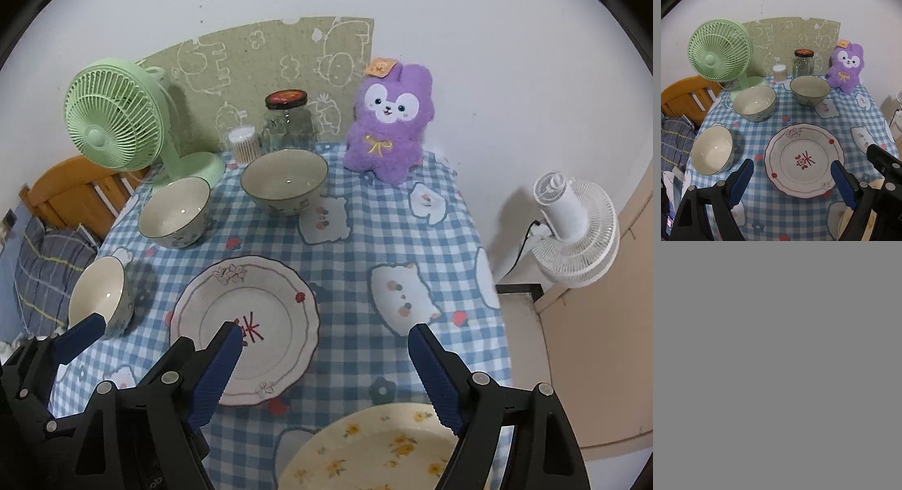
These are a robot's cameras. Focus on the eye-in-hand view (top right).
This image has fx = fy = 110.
depth check: the blue checked tablecloth at pixel (x=803, y=115) beyond the green fan at pixel (x=719, y=55)?
Answer:
Yes.
How far from the camera would you say the purple plush rabbit at pixel (x=845, y=69) is? In inches, please. Number only.
Answer:
13.4
What's the camera depth reading for point (x=752, y=223)? In inches, please. Number only.
Answer:
6.5
In this photo, does the red-patterned plate at pixel (x=804, y=160) lie less than 4.2 inches from the point the shot was taken from?
Answer:
No.
